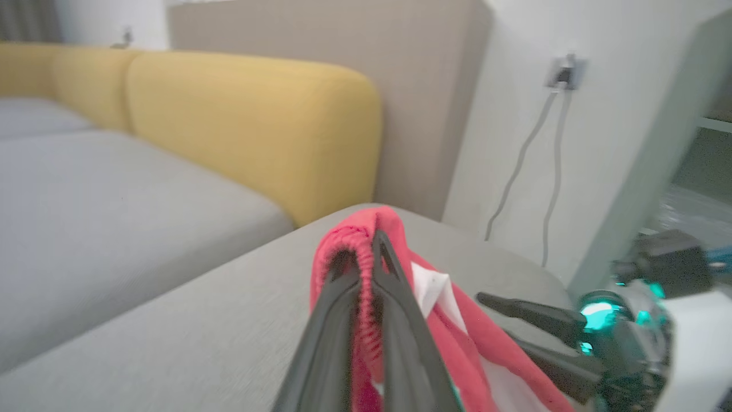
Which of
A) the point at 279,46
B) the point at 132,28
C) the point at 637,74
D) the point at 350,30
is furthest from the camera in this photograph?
the point at 132,28

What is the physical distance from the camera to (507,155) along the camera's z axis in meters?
0.869

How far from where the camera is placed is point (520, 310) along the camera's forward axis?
24.1 cm

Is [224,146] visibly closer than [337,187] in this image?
No

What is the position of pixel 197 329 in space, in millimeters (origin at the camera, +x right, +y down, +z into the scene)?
(-206, 136, 334)

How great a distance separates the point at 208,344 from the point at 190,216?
0.382m

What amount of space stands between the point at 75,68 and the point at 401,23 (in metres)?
1.850

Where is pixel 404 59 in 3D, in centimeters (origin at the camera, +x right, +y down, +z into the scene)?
(10.8, -44.8, 77.8)

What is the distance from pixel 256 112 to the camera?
74.8 centimetres

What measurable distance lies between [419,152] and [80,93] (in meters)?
1.957

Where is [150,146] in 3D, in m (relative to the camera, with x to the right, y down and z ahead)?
(-0.820, -0.274, 1.035)

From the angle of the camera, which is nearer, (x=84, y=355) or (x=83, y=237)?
(x=84, y=355)

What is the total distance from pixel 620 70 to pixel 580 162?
0.237 meters

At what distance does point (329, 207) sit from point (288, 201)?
121 mm

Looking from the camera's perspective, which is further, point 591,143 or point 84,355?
point 591,143

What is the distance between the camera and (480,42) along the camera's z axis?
76.5 cm

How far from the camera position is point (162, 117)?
1068 millimetres

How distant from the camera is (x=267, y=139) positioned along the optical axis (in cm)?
75.5

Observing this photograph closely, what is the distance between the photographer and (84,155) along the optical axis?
2.839ft

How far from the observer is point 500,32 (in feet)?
2.521

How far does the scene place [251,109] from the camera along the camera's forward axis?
0.754 meters

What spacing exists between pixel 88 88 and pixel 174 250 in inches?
62.46

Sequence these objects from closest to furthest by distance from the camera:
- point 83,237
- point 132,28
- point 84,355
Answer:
point 84,355
point 83,237
point 132,28
